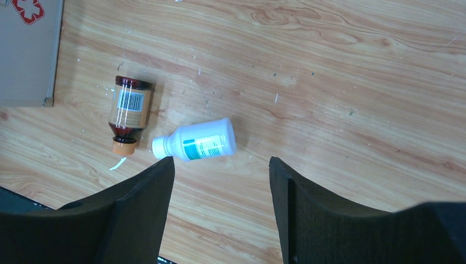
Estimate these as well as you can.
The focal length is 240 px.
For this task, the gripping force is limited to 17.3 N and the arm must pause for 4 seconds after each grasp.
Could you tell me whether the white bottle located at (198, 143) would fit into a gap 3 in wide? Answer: yes
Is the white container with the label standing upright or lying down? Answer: The white container is lying on its side.
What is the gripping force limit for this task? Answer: 17.3 N
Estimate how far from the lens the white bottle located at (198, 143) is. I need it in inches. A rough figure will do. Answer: 11 in
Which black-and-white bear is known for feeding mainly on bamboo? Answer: The giant panda
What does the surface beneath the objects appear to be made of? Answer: Wood or a wood-like material
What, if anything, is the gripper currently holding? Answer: Nothing
